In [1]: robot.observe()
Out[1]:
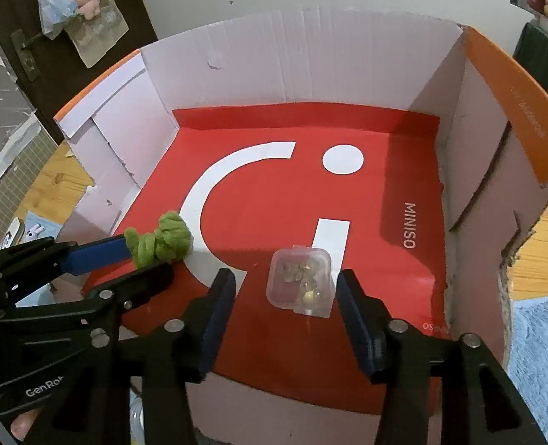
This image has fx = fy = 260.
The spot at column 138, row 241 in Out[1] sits 6 inches from the camera.
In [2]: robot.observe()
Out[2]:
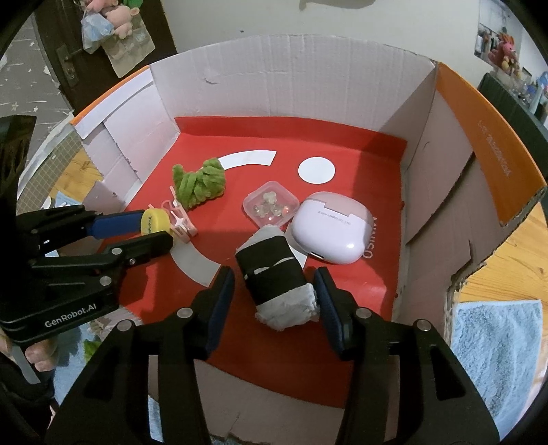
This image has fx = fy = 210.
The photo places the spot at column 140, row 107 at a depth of 7 inches.
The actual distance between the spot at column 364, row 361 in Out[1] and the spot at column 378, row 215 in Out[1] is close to 4 inches.
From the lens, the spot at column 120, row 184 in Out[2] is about 7 inches away.
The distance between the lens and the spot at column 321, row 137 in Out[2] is 7 inches.
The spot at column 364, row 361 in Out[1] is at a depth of 3 inches.
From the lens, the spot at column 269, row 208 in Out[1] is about 7 inches away.
